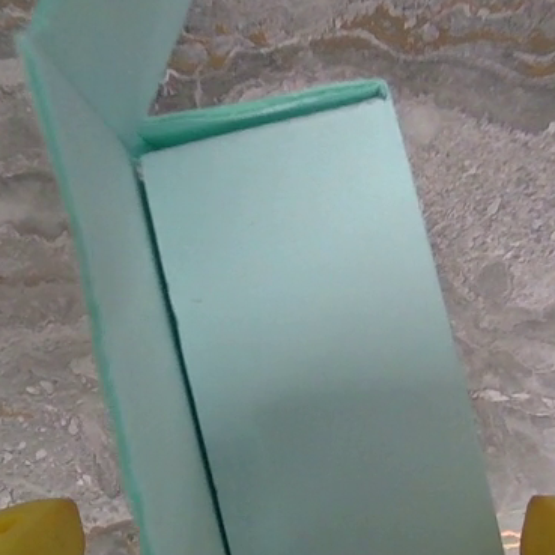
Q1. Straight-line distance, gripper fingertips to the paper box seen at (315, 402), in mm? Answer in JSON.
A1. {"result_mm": 23}

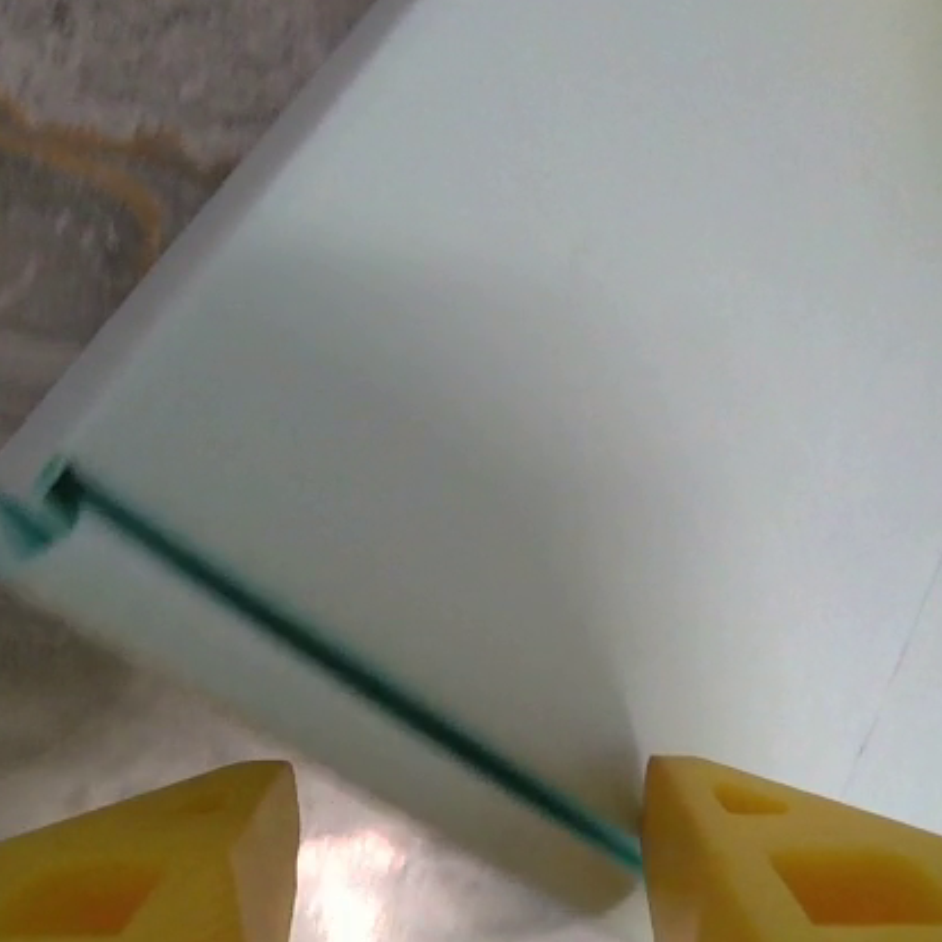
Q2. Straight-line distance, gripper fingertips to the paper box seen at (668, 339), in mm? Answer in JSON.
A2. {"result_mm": 54}

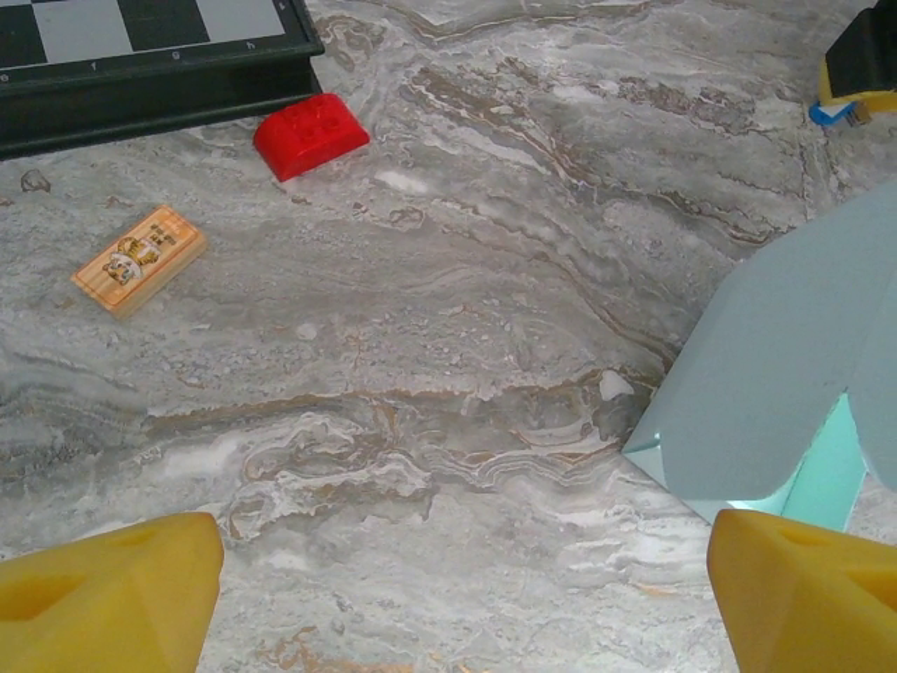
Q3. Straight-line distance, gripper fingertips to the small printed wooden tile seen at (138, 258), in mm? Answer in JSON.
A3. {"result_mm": 258}

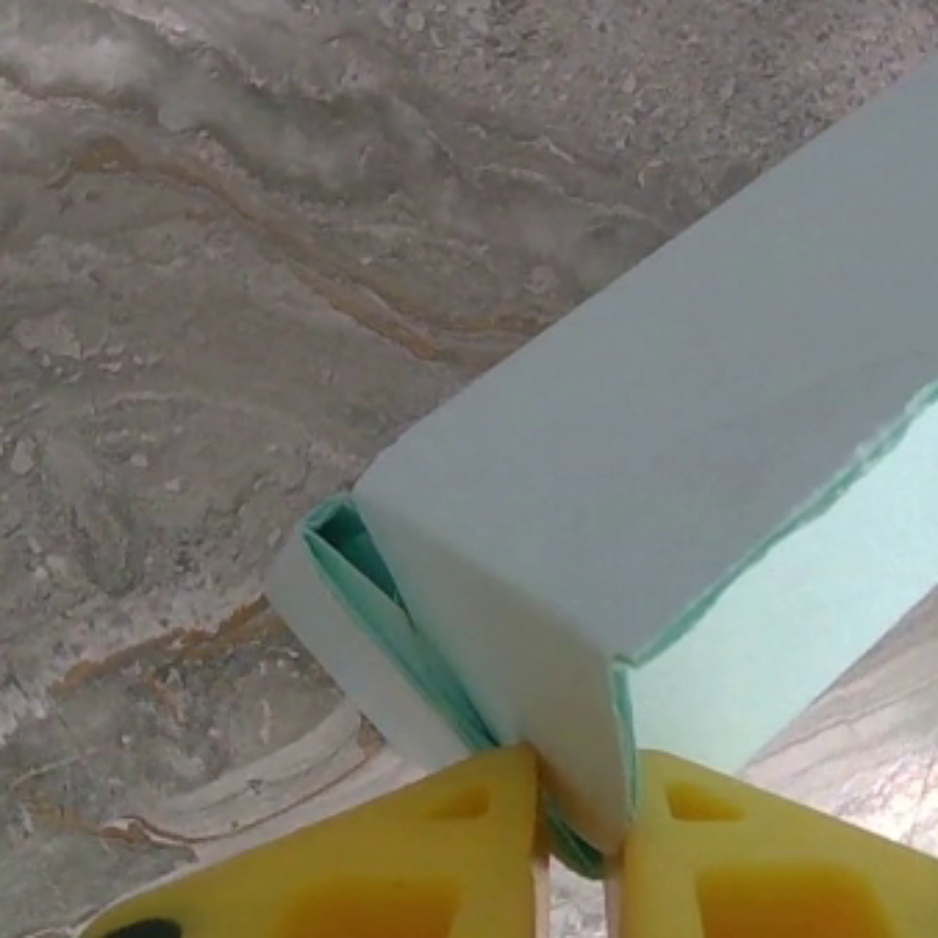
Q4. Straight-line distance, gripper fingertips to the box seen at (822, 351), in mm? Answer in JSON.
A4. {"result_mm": 45}

